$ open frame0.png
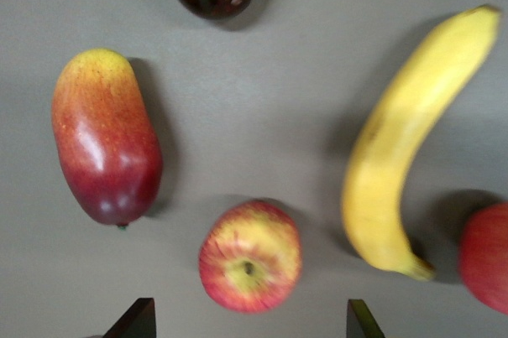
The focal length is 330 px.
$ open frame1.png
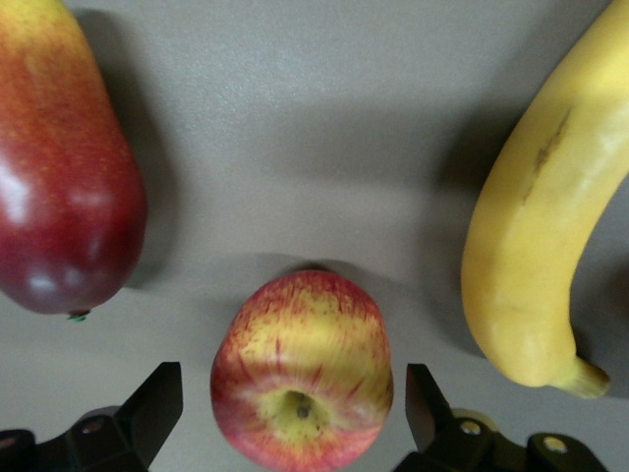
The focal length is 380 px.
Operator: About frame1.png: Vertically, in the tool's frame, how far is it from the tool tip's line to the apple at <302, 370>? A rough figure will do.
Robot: Up 23 mm
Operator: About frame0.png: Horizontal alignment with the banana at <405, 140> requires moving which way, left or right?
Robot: Right
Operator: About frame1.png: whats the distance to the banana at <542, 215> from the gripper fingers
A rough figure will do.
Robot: Approx. 117 mm
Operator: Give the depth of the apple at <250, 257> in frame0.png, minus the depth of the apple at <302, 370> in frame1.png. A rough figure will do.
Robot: 82 mm
